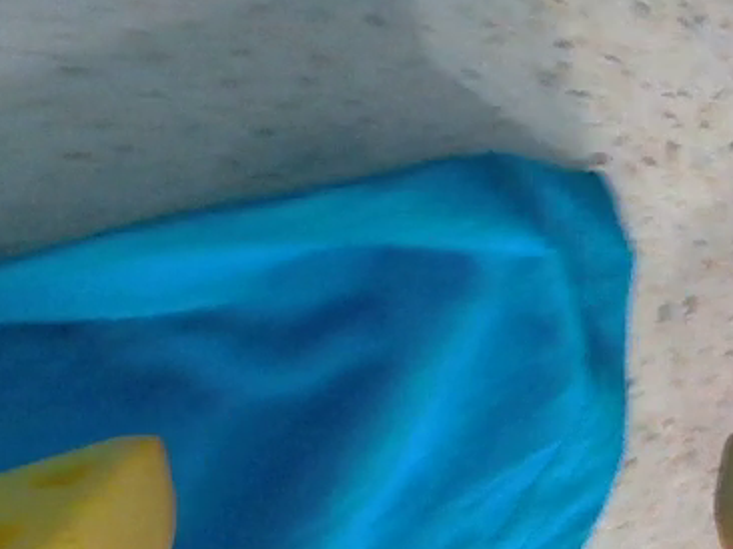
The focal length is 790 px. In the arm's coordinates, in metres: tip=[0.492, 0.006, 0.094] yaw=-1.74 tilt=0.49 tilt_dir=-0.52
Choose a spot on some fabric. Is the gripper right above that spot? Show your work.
Fabric: at (373, 367)
Spot straight below the gripper: (383, 359)
Error right in the picture ≈ -0.002 m
Error up in the picture ≈ -0.002 m
Picture right, in the arm's axes = (cos(yaw), sin(yaw)) = (cos(-1.74), sin(-1.74)) = (-0.168, -0.986)
Picture up, in the arm's axes = (-sin(yaw), cos(yaw)) = (0.986, -0.168)
Move = error right * picture right + error up * picture up = -0.002 * (-0.168, -0.986) + (-0.002) * (0.986, -0.168) = (-0.002, 0.002) m
New position = tip + move = (0.492, 0.006) + (-0.002, 0.002) = (0.490, 0.008) m
Length of the move = sqrt((-0.002)^2 + 0.002^2) = 0.003 m
Lined up (within 0.02 m)? 0.003 < 0.02, so yes
